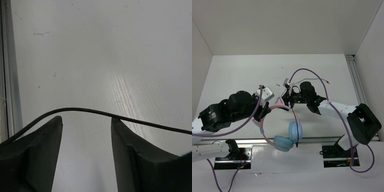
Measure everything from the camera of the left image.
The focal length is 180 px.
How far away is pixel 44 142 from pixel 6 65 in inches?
14.78

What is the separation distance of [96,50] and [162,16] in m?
0.148

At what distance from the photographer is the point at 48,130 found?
10.7cm

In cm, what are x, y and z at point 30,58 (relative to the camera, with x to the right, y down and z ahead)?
(-14.4, -8.2, 39.5)

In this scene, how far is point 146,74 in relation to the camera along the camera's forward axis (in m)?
0.318

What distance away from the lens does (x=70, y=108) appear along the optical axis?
1.072 feet

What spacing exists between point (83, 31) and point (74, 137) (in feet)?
0.745

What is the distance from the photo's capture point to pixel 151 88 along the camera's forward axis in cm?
30.7

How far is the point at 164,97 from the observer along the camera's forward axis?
29.5 cm

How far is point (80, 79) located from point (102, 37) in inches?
4.01

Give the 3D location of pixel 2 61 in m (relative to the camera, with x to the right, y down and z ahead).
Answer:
(-0.220, -0.081, 0.418)

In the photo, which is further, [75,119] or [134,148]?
[75,119]

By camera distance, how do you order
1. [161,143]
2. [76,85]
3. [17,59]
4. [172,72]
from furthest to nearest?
[17,59]
[76,85]
[172,72]
[161,143]

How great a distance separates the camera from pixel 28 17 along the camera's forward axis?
451 millimetres

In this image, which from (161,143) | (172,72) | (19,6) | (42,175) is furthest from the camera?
(19,6)

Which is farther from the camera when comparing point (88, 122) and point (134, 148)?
point (88, 122)

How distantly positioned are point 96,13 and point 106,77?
0.162 meters

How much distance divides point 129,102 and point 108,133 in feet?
0.208

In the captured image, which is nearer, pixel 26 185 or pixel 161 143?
pixel 26 185

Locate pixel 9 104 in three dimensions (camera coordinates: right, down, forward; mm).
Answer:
(-178, 17, 364)

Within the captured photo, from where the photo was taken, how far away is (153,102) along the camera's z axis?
0.972 ft

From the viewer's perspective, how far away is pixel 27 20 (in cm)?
44.6

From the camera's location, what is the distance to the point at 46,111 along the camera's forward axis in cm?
33.6
